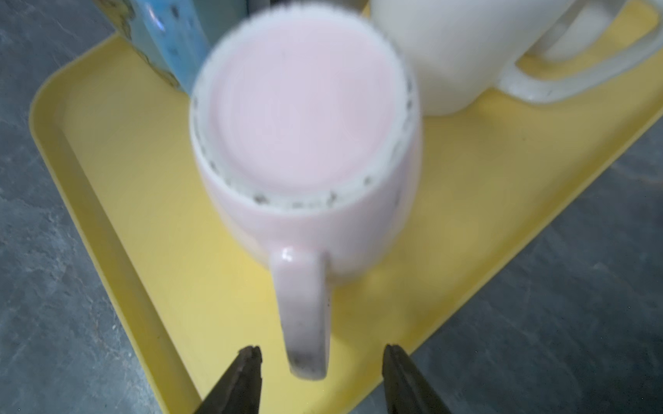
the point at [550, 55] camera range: 152 millimeters.
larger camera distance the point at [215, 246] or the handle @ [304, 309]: The point at [215, 246].
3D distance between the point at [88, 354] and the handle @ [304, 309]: 161 millimeters.
